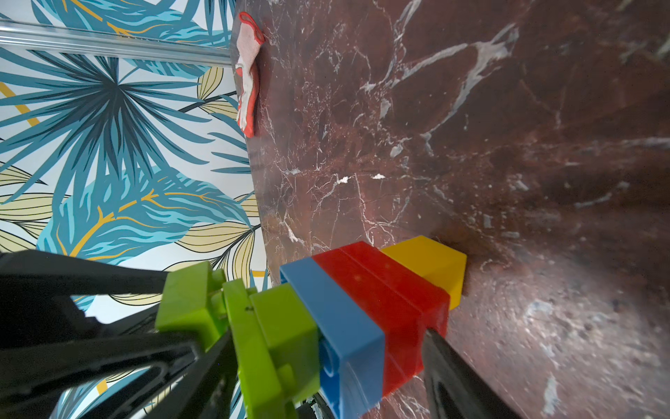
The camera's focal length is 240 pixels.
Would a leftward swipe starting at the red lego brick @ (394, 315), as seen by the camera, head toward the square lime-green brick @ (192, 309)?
yes

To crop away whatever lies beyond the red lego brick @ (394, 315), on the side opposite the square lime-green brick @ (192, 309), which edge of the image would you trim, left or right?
right

